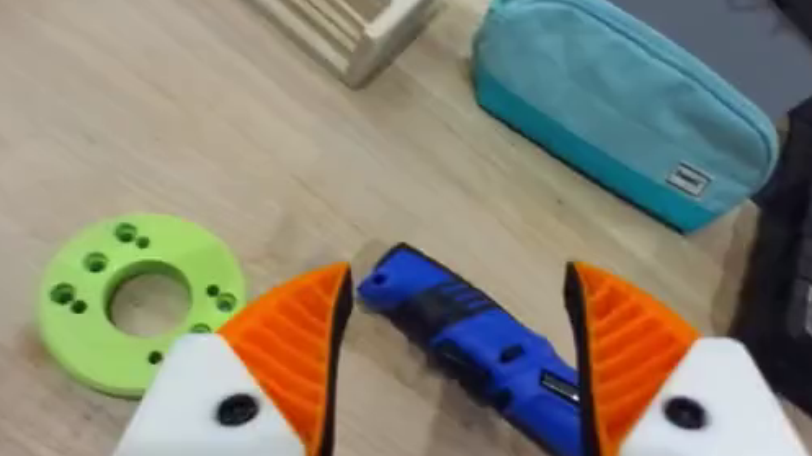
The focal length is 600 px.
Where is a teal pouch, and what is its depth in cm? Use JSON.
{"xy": [590, 82], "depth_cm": 39.9}
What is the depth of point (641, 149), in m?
0.42
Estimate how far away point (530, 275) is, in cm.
40.0
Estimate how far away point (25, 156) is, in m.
0.30
